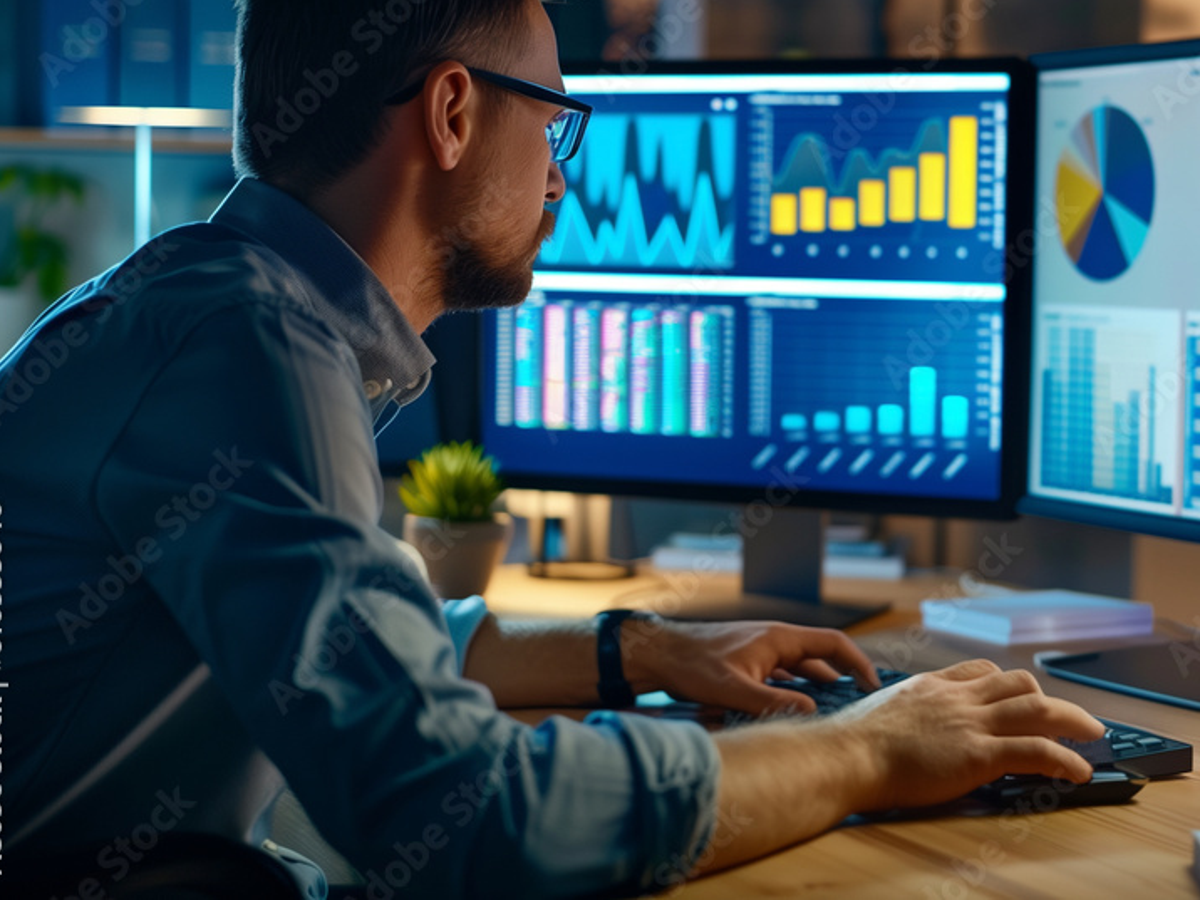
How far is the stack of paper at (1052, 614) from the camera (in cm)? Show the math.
Edges: (924, 625), (1152, 609)
Physical span ≈ 22.1 cm
Span in pixels = √((1152 − 924)² + (625 − 609)²) = 229 px
Focal length ≈ 1550 px
Depth = focal length × physical span / span in pixels = 1550 × 22.1 / 229 = 149.6 cm
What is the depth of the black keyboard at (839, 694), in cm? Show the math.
Edges: (772, 683), (1192, 767)
Physical span ≈ 29.0 cm
Span in pixels = √((1192 − 772)² + (767 − 683)²) = 428 px
Depth = focal length × physical span / span in pixels = 1550 × 29.0 / 428 = 105.0 cm
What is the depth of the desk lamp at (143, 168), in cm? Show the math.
Edges: (59, 119), (231, 119)
Physical span ≈ 27.0 cm
Span in pixels = 231 − 59 = 172 px
Depth = focal length × physical span / span in pixels = 1550 × 27.0 / 172 = 243.3 cm
